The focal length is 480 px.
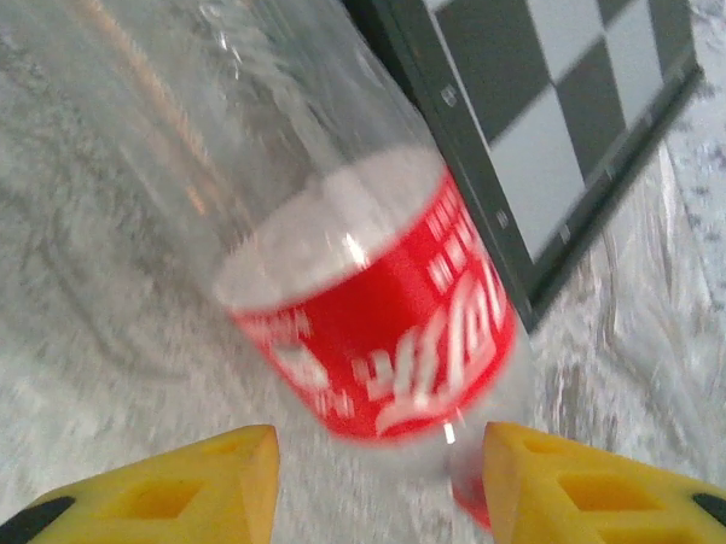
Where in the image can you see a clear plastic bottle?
(378, 332)

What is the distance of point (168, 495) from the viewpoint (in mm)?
72

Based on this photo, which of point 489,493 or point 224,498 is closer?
point 224,498

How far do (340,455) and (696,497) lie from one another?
0.390 feet

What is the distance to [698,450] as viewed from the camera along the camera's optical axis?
404 millimetres

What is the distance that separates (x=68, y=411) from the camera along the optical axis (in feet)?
0.366

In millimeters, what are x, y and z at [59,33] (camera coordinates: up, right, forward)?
(53, -67, 104)

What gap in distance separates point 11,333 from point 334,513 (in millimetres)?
113

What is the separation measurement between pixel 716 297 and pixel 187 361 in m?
0.493

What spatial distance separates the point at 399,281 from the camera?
3.44 inches

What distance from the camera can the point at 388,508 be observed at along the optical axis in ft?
0.585

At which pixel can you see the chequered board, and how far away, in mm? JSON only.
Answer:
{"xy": [547, 103], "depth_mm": 149}

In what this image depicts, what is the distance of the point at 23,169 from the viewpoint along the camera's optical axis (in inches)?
4.03

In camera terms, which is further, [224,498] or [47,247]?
[47,247]

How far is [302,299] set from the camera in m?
0.085

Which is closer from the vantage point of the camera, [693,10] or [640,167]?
[640,167]

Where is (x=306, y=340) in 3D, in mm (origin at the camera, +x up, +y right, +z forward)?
(-13, -10, 87)

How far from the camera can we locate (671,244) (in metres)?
0.326

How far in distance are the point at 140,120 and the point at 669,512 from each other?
128 mm
